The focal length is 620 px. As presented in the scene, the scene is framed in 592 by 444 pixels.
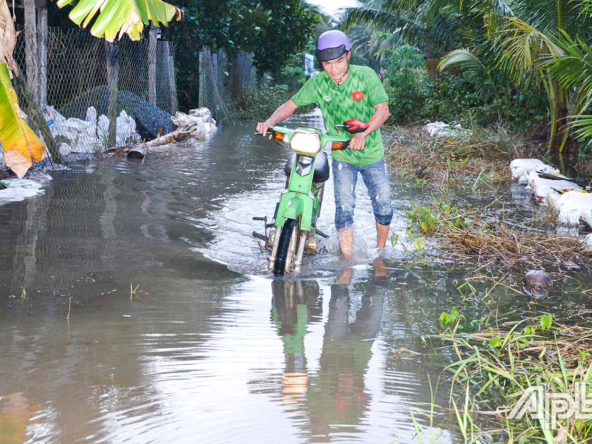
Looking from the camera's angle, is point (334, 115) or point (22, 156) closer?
point (22, 156)

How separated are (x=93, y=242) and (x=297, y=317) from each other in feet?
7.05

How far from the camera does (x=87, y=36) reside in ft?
35.1

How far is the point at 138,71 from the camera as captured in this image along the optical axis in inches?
494

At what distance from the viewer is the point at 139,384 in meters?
2.75

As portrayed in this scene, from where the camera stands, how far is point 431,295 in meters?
4.12

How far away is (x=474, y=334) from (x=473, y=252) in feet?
6.13

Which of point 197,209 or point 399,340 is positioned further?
point 197,209

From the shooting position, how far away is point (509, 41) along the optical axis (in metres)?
10.6

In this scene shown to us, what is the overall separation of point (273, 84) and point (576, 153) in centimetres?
2011

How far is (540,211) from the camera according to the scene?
22.5 feet

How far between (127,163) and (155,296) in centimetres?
576

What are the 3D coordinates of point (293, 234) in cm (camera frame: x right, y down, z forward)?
(-2, 9, 435)

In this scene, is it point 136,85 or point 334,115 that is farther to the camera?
point 136,85

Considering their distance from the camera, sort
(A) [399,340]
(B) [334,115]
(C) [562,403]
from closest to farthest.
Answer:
(C) [562,403], (A) [399,340], (B) [334,115]

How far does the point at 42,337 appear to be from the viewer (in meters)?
3.18

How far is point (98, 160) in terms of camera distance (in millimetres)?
9310

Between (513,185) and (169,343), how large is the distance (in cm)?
676

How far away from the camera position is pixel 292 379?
2.86 m

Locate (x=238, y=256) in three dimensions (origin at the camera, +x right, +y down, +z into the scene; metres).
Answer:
(-0.46, 0.28, 4.97)

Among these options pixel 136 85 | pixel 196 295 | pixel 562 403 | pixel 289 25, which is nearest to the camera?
pixel 562 403

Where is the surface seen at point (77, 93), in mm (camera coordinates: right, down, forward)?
(-3822, -2252, 11004)

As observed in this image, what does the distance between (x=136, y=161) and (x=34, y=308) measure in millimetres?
6203
